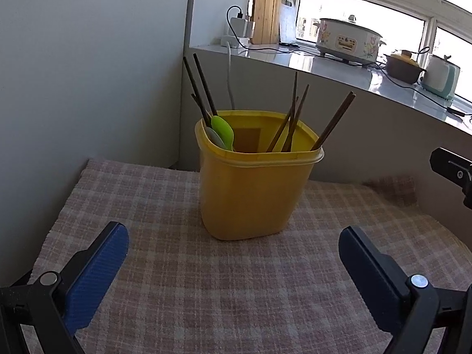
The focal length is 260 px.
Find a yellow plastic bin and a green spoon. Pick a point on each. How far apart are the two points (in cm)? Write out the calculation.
Yellow plastic bin: pixel (255, 190), depth ≈ 27.1 cm
Green spoon: pixel (223, 132), depth ≈ 29.8 cm
Offset in the image plane ≈ 7.3 cm
Depth offset = 29.8 - 27.1 = 2.7 cm
Distance = √(offset in the image plane² + depth offset²) = √(7.3² + 2.7²) = 7.8 cm
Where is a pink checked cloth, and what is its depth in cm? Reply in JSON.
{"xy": [230, 289], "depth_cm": 25.7}
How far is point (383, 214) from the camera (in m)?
0.394
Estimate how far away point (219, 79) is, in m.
0.551
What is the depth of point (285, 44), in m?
0.966
